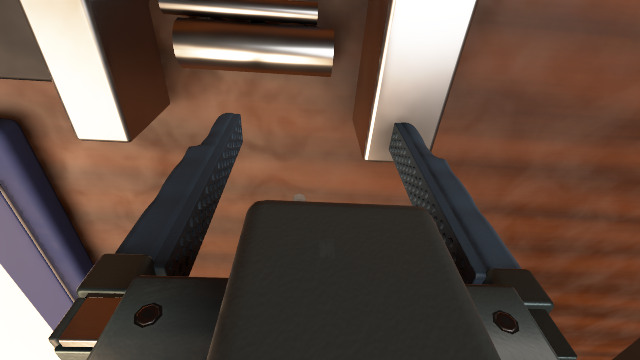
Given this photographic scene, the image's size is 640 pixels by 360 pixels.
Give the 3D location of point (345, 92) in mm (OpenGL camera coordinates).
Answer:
(18, 62, -217)

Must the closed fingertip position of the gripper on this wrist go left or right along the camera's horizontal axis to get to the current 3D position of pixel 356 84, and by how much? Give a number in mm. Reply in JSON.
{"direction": "right", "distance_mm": 27}

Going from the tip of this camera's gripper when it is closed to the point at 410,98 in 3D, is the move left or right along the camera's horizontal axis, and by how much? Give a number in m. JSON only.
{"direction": "right", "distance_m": 0.048}

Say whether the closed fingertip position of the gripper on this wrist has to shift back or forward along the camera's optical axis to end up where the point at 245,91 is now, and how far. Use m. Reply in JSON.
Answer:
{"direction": "forward", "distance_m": 0.048}

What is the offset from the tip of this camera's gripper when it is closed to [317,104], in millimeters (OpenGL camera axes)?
(-1, 29, -55)

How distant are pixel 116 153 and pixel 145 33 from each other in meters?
0.106

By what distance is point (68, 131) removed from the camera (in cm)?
22.9

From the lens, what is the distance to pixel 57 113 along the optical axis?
221 mm

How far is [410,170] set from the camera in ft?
0.442

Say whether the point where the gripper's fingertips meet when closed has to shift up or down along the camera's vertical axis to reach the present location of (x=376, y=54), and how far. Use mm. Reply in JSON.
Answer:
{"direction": "up", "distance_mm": 37}

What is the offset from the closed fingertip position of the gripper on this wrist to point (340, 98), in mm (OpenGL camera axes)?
(16, 32, -52)

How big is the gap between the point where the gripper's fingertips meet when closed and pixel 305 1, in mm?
80

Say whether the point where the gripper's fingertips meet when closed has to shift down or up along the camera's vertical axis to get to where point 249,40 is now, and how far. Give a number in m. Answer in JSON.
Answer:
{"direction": "up", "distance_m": 0.052}

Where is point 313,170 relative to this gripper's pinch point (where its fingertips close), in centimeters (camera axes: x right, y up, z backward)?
(-0.4, -1.8, -8.7)

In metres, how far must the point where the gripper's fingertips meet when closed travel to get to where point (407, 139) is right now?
0.048

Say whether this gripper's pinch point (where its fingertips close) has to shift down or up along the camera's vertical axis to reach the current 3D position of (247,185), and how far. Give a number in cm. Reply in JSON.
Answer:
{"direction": "down", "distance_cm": 3.1}

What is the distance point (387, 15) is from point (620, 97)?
20.8 centimetres

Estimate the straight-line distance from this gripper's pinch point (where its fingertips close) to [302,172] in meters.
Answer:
0.091

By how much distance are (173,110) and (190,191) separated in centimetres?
14.5

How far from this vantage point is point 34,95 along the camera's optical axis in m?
0.213
